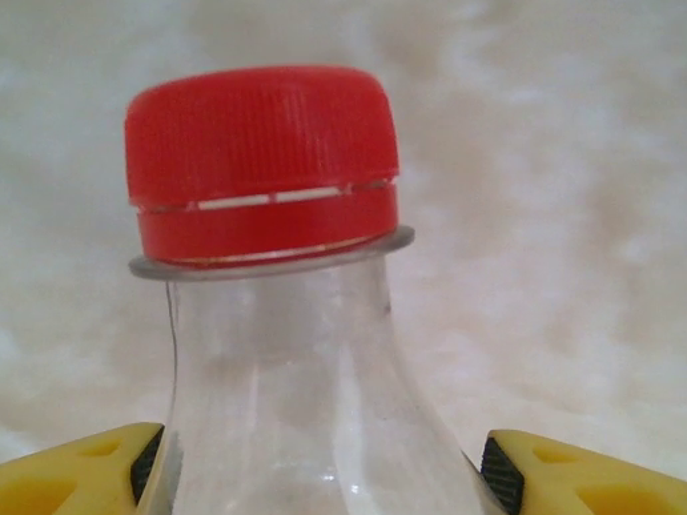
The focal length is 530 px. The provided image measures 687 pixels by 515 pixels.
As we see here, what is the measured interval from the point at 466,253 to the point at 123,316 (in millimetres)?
141

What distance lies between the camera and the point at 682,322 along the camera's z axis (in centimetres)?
28.0

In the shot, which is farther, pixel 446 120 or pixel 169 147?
pixel 446 120

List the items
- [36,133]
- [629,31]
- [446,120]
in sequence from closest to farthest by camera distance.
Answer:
[36,133] < [446,120] < [629,31]

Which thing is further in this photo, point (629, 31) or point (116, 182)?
point (629, 31)

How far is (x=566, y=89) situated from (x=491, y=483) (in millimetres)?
226

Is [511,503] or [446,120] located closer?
[511,503]

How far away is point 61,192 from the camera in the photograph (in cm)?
16.9

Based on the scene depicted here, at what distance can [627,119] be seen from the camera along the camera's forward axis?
0.276 metres

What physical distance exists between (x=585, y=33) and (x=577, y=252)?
0.366ft

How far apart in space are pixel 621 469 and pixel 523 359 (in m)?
0.168

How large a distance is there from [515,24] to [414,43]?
59mm

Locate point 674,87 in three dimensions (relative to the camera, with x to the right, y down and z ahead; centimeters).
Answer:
(18.1, -9.3, 29.2)

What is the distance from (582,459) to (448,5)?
0.213m

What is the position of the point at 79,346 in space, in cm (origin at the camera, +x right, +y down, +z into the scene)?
(-8.7, 2.9, 16.7)

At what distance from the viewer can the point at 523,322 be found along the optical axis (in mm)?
239

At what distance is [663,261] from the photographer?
278 millimetres

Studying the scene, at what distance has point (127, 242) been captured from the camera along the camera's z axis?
176mm

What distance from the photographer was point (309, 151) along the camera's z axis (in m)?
0.065

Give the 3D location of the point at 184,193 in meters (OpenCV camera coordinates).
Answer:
(-0.020, -0.008, 0.066)

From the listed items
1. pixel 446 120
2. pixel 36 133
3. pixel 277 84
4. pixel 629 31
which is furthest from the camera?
pixel 629 31

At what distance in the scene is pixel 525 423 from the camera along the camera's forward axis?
23.5 centimetres

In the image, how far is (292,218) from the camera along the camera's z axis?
0.065 m
